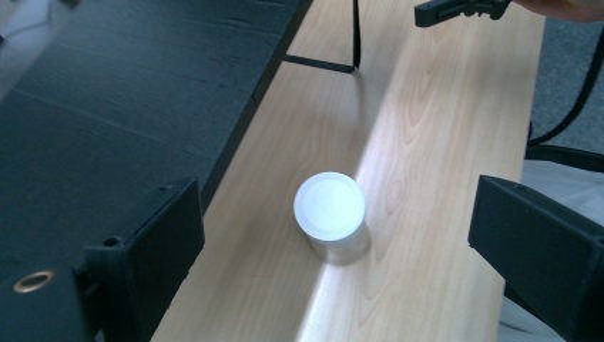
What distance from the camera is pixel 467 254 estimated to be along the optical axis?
1.301ft

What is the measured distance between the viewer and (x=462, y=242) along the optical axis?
1.324 ft
